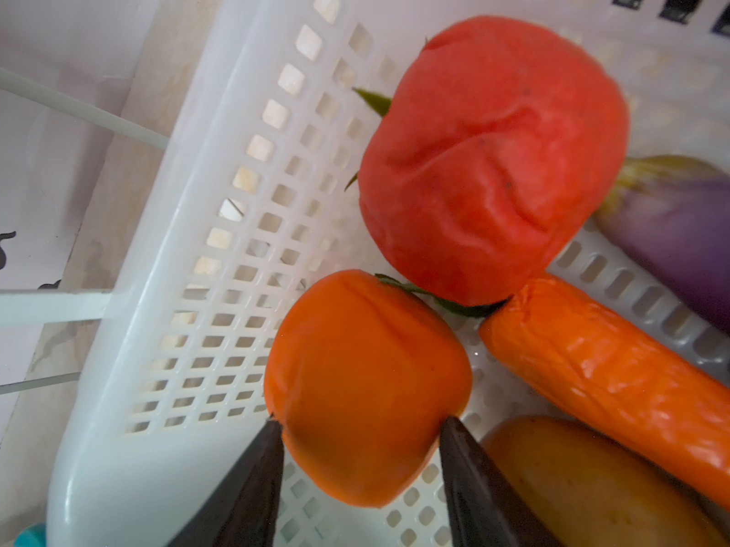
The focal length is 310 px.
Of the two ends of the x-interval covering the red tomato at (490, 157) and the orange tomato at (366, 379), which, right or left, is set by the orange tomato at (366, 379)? left
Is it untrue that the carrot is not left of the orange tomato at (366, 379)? no
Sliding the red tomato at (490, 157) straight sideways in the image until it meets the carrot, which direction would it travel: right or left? right
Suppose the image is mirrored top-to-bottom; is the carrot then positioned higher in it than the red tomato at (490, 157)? yes
